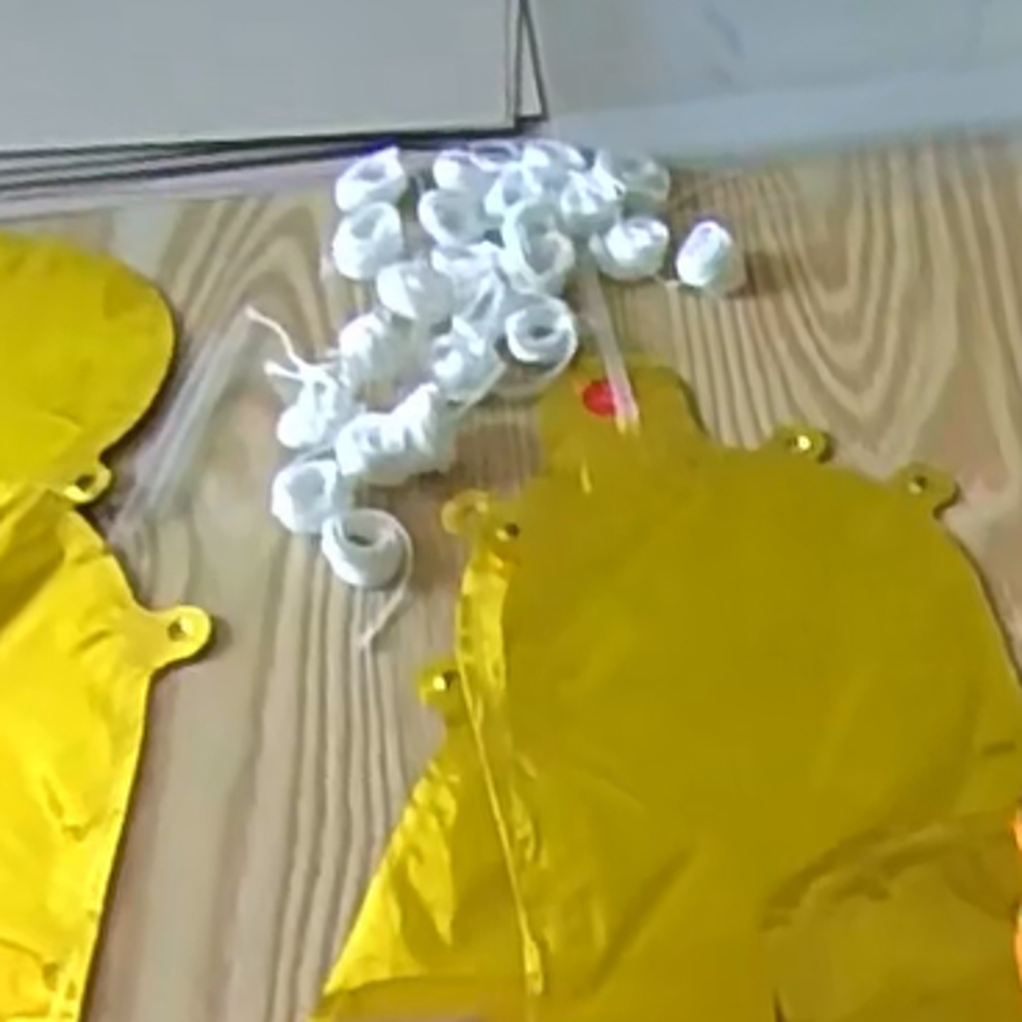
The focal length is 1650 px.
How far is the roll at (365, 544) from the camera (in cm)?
42.6
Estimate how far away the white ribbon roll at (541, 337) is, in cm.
47.3
